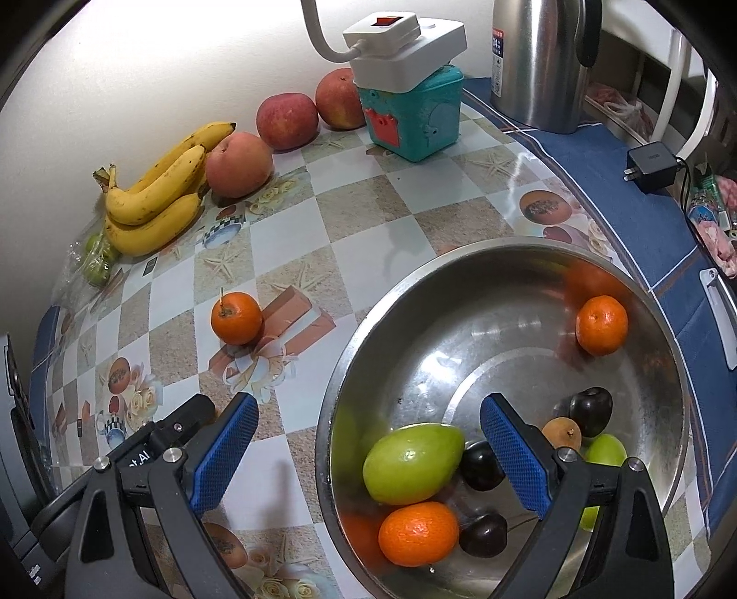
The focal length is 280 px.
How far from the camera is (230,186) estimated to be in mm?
231

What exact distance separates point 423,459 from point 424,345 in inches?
2.66

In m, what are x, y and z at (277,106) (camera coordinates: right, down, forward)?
(-0.098, -0.229, 0.233)

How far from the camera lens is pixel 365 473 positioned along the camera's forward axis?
0.391ft

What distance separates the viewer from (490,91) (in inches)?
10.93

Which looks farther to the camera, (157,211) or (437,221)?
(157,211)

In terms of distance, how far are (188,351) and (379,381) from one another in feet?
0.529

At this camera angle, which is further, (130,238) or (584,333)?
(130,238)

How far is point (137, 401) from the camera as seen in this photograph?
19.0cm

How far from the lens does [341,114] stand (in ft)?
0.820

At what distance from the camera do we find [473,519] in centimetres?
12.1

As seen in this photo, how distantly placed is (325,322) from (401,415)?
0.250ft

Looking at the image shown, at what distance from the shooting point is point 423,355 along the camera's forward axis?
0.526 feet

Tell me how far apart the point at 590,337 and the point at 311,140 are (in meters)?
0.335

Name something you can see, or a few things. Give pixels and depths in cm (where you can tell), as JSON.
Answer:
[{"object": "steel bowl", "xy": [460, 322], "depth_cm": 16.3}, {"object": "green mango", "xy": [412, 462], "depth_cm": 11.2}, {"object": "teal box", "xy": [414, 115], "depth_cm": 18.0}, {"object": "small brown fruit", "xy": [561, 432], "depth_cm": 11.0}, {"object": "steel kettle", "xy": [539, 60]}, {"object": "charger", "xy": [651, 166]}]

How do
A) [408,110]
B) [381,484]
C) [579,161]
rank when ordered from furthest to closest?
[579,161], [408,110], [381,484]

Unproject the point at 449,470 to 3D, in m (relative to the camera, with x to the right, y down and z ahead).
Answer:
(0.038, 0.070, 0.112)

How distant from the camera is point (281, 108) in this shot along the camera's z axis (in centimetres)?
23.2
